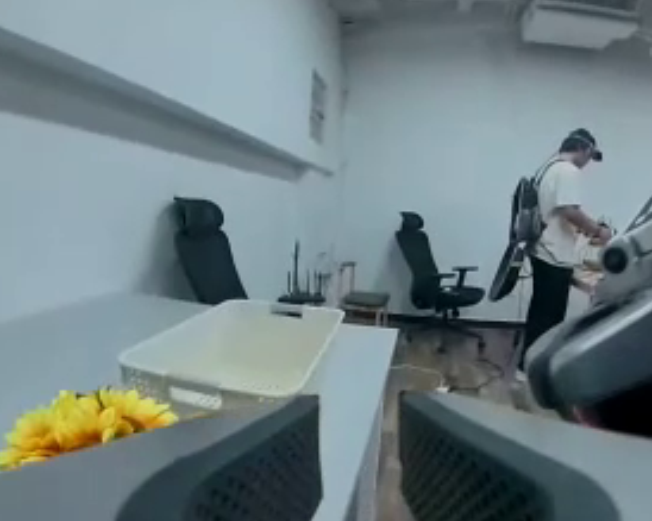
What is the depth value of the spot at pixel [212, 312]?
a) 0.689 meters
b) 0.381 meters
a)
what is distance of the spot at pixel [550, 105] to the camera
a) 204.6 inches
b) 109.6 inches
b)
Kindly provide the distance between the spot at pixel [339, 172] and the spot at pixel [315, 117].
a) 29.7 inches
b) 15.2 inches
a)
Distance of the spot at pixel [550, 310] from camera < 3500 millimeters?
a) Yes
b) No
a)
